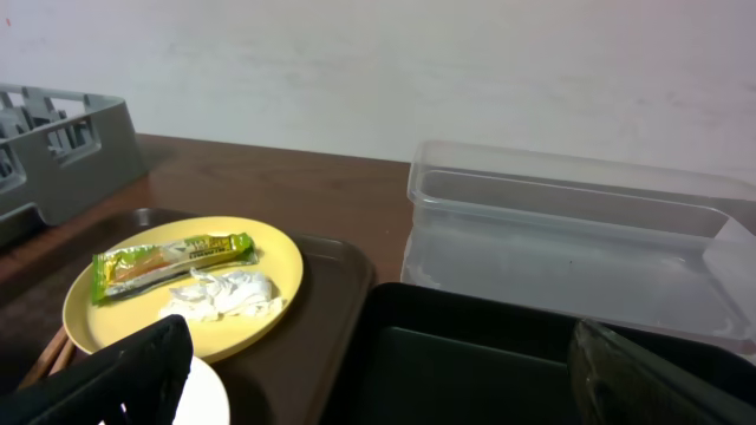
Measured from the gripper fingertips, where does the white scrap sit? Use metres and the camera axes x forward, y left, z up, and give x, y, z.
(0.219, 0.115, -0.034)
